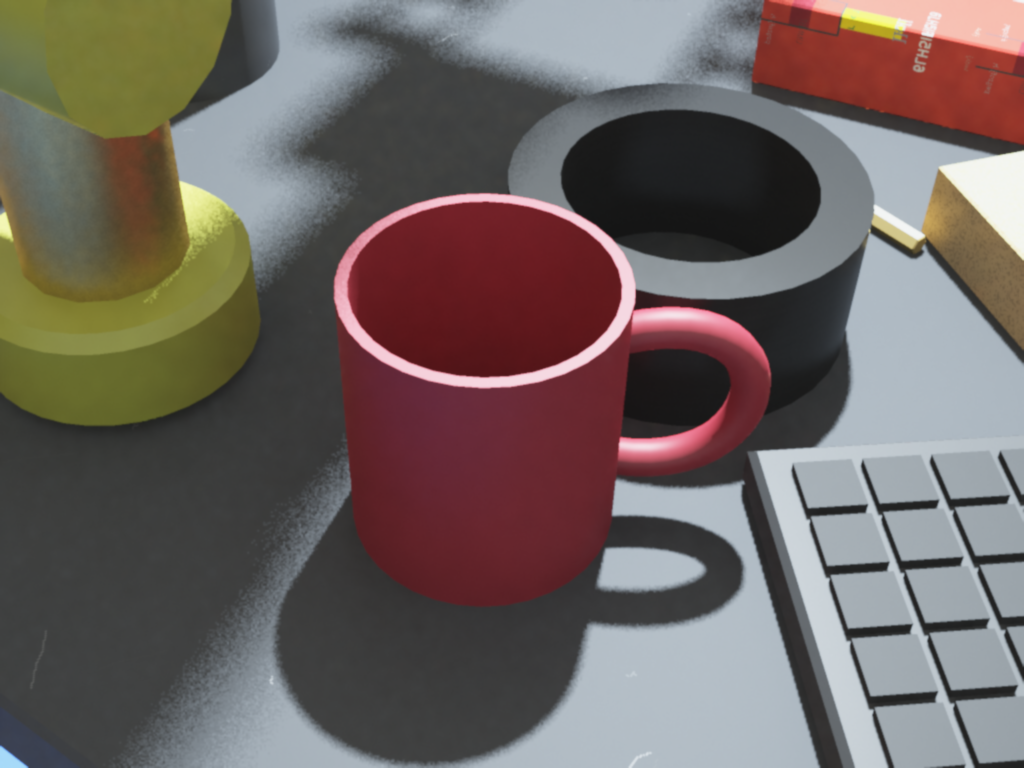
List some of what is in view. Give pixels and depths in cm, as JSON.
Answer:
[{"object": "mug", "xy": [512, 445], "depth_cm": 31.8}]

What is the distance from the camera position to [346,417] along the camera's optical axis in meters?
0.347

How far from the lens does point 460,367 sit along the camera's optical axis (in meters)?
0.392

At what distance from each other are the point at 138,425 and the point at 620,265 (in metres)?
0.153

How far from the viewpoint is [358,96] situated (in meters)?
0.528

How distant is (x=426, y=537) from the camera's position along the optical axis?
1.127 ft

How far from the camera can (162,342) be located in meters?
0.383

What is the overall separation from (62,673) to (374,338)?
0.112m

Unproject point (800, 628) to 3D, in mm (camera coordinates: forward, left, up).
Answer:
(341, -70, -59)

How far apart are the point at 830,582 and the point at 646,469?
55mm

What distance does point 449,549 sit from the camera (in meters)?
0.344

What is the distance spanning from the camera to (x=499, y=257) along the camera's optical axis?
1.198 ft

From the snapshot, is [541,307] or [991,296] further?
[991,296]

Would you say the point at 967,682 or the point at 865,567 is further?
the point at 865,567

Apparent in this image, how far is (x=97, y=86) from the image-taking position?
1.077 feet

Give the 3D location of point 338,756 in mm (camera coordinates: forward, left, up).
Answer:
(326, 40, -86)

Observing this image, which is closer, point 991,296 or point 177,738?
point 177,738

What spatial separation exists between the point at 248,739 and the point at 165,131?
16.0cm
